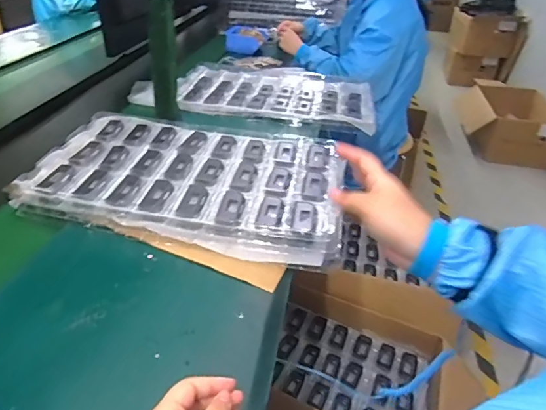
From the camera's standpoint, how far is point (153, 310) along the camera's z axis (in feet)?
1.81

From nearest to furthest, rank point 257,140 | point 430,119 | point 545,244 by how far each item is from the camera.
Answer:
point 545,244 → point 257,140 → point 430,119

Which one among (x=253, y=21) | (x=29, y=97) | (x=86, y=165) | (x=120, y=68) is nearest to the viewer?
(x=86, y=165)

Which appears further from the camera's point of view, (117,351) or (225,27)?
(225,27)

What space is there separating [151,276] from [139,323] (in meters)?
0.08

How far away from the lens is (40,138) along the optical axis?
4.179ft

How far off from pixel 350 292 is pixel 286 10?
3.636ft

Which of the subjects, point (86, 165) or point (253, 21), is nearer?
point (86, 165)

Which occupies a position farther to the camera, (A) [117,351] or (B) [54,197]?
(B) [54,197]

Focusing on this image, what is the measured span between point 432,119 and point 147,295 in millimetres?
2318

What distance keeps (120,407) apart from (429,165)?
2.10 metres

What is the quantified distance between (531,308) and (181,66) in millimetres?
1607

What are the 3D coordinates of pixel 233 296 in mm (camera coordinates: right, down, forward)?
(-55, 116, 583)

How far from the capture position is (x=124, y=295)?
0.56m

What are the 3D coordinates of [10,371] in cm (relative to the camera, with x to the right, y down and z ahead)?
(-27.6, 17.4, 45.5)

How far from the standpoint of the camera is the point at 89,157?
745 mm

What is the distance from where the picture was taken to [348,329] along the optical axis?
123.6 cm

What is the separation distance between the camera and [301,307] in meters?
1.26

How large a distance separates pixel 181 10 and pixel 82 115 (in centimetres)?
81.8

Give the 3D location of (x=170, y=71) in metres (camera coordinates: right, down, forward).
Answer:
(-0.222, -0.288, 0.894)

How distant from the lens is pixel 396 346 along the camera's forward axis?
1.21m

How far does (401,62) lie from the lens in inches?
50.56

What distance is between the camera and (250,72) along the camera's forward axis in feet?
4.12
